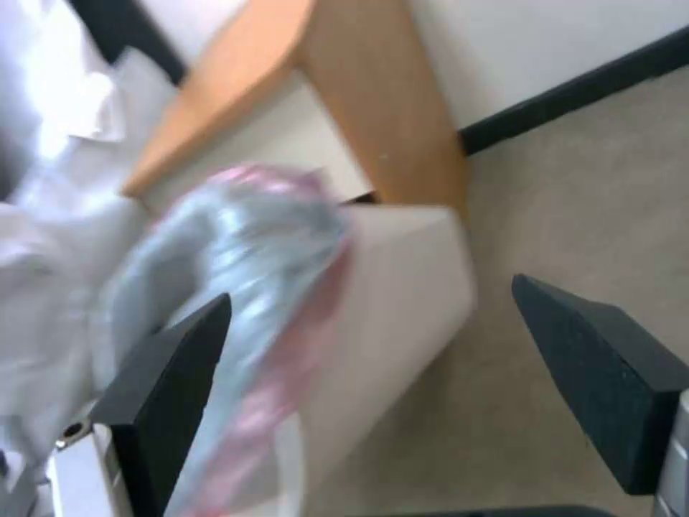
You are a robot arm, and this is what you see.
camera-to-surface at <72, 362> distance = 47.6 cm
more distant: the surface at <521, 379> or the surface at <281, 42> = the surface at <521, 379>
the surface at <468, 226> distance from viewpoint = 67.9 cm
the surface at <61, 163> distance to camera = 56.2 cm
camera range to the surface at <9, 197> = 60.7 cm
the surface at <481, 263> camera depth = 62.3 cm
